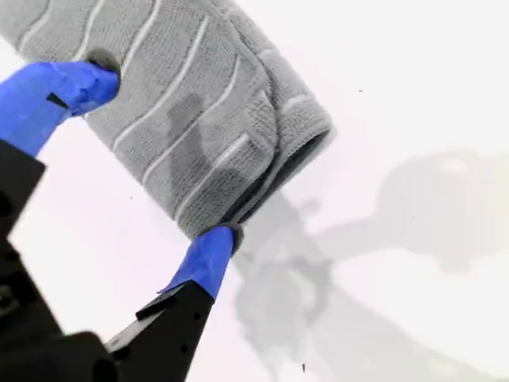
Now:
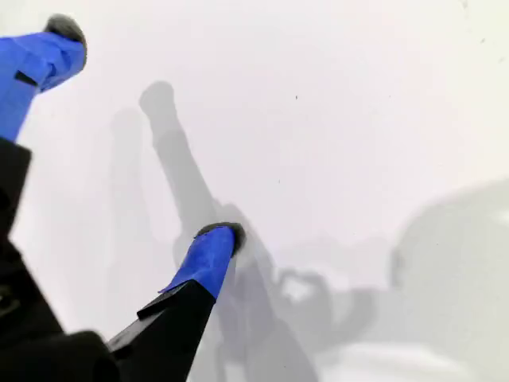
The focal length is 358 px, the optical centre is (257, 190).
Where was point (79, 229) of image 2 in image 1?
[227, 301]
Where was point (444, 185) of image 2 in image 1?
out of view
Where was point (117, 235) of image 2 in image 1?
[267, 294]
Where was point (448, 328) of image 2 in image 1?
out of view
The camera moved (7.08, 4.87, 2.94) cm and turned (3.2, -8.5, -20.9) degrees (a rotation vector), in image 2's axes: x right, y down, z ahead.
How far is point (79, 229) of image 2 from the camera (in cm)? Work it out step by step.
In image 1: (227, 301)
Lens distortion: small
Corrected for the turn = (227, 301) rotated by (-3.2, 8.5, 20.9) degrees = (237, 313)
Parallax in x = 237 - 79 = 158 px
Pixels from centre = 237 - 257 = -20 px
Depth = (focal length · move right - pixels from centre · move ahead) / parallax = (358 · 7.08 - (-20) · 2.94) / 158 = (2534.64 - (-58.8)) / 158 = 2593.44 / 158 = 16.4 cm
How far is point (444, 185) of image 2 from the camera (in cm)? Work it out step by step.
In image 1: out of view, so can't triangulate
Estimated depth ≈ 9.5 cm
